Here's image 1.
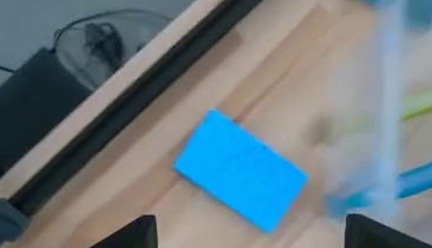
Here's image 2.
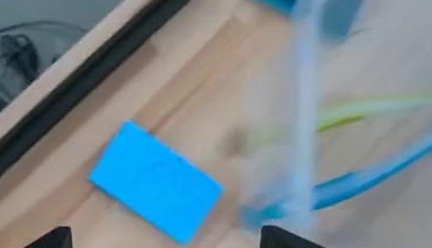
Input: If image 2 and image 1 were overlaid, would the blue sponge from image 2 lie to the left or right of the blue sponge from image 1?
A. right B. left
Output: B
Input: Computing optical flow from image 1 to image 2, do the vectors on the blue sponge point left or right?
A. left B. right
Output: A
